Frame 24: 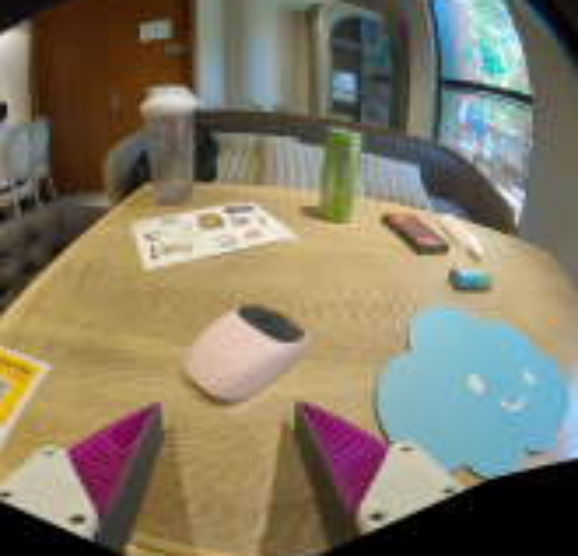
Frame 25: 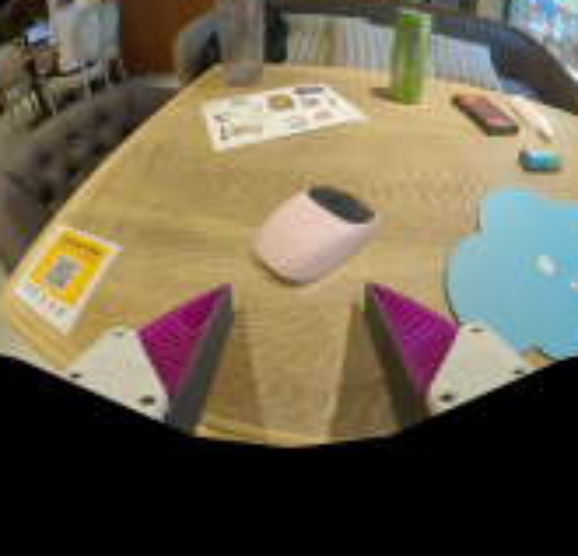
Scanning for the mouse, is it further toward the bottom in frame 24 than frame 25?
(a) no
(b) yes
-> b
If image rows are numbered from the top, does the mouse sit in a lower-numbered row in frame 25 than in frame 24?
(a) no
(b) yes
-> b
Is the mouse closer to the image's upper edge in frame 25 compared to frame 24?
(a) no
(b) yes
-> b
